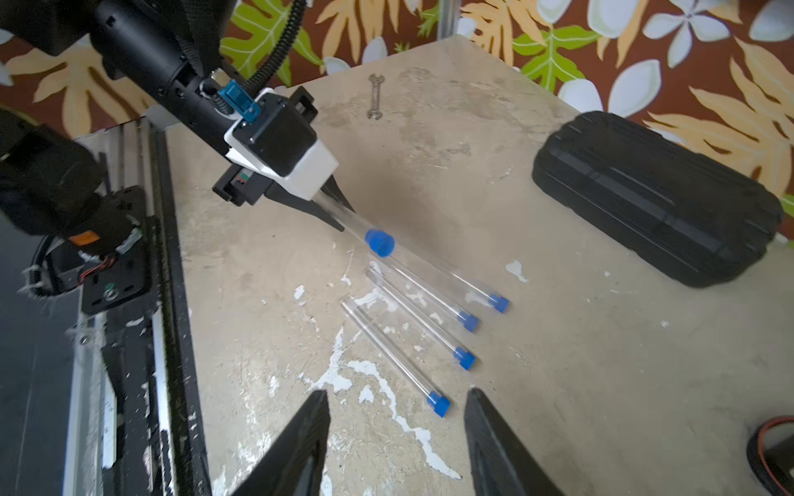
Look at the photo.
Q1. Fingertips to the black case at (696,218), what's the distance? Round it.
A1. roughly 40 cm

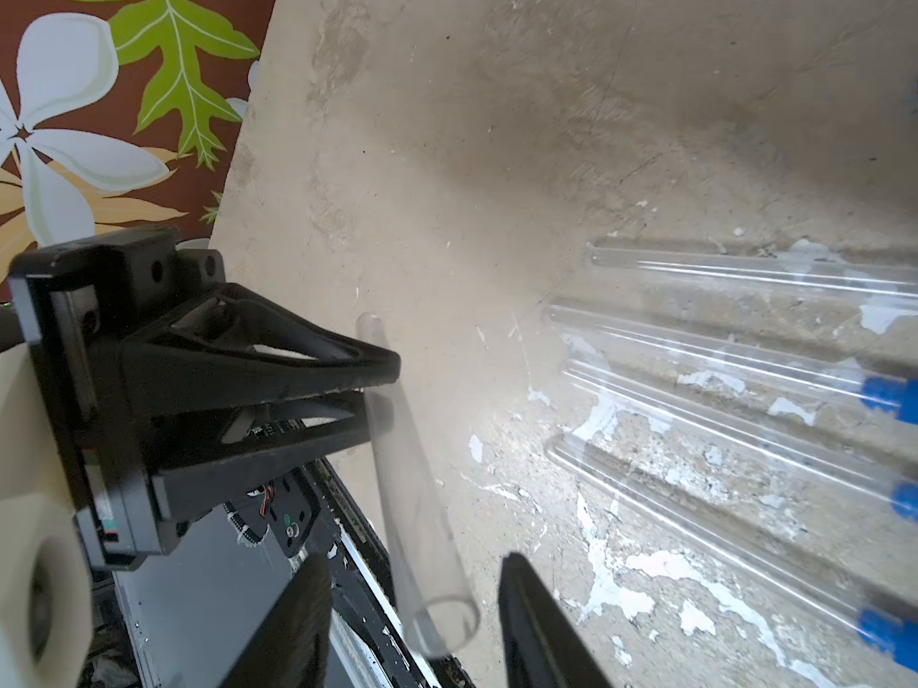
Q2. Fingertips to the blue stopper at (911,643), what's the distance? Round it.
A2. roughly 21 cm

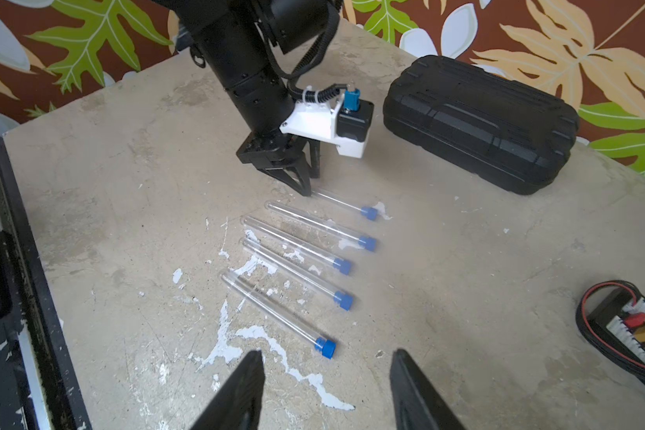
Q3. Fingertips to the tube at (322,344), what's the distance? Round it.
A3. roughly 19 cm

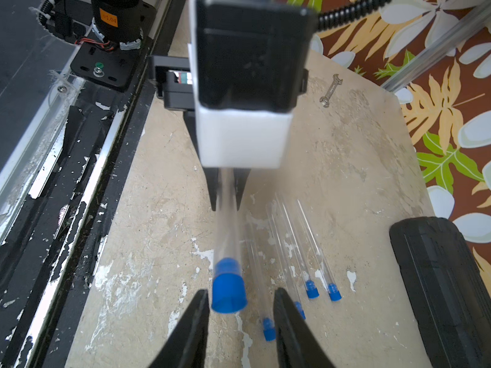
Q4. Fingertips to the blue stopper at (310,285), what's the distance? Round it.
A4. roughly 25 cm

